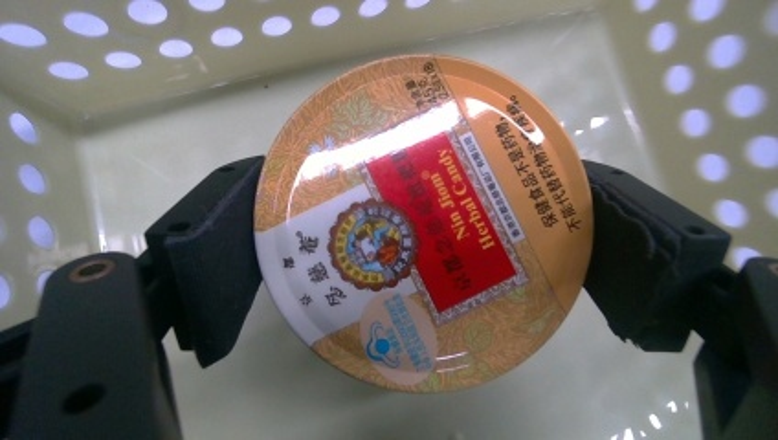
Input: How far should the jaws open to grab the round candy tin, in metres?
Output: I'd put it at 0.071 meters.
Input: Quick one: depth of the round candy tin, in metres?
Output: It's about 0.082 meters away.
